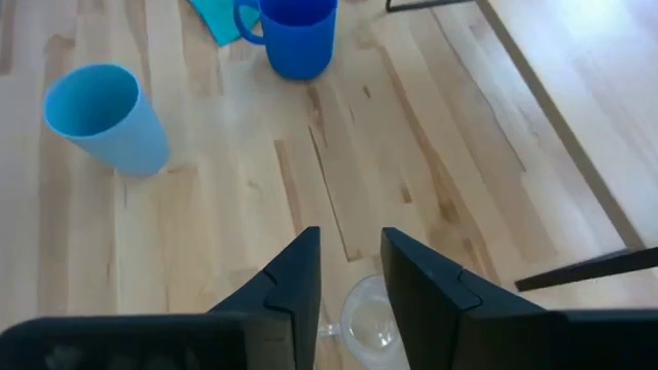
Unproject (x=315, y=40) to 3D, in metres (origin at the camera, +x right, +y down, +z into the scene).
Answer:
(-0.013, -0.153, 0.357)

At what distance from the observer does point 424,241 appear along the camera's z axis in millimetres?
350

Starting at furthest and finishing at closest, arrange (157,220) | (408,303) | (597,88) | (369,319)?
(157,220) > (369,319) > (597,88) > (408,303)

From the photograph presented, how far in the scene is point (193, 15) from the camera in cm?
46.1

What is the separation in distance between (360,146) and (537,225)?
0.695 feet

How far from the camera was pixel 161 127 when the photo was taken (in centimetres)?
35.3

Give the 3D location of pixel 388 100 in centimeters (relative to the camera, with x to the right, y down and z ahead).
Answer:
(7.6, -10.5, 42.0)

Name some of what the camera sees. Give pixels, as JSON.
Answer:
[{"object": "glass cup", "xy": [371, 324]}]

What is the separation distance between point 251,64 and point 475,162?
30.3 centimetres

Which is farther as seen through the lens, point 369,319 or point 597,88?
point 369,319

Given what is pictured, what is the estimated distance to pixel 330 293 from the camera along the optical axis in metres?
0.325

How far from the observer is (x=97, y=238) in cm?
33.4

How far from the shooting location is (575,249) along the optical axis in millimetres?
354

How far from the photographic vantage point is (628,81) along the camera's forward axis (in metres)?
0.256

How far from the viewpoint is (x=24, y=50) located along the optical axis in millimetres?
423

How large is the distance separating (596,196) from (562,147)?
0.211 m

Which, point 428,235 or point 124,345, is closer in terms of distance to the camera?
point 124,345

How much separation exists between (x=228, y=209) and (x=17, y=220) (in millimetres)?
211
